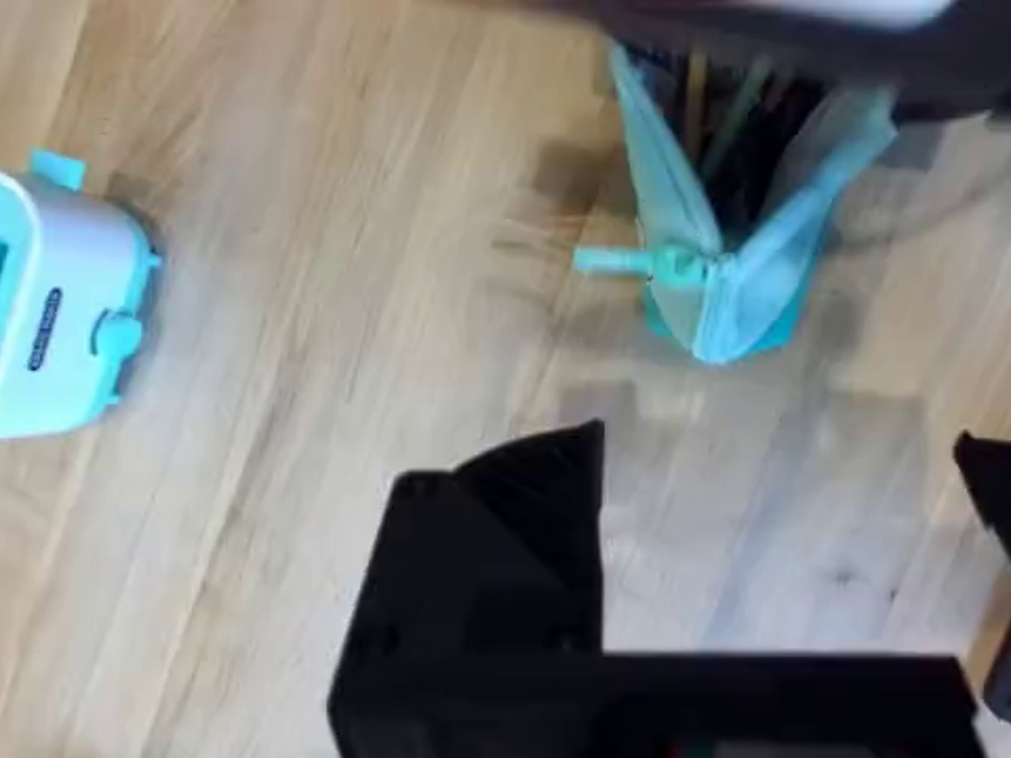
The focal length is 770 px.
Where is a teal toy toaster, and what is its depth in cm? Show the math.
Pixel: (24, 295)
Endpoints: (51, 152), (51, 432)
Span in pixels = 432 - 152 = 280 px
Physical span ~ 15.2 cm
Distance from the camera = focal length * physical span / span in pixels = 770 * 15.2 / 280 = 41.8 cm
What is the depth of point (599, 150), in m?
0.417
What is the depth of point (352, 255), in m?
0.434
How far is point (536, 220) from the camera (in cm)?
42.3
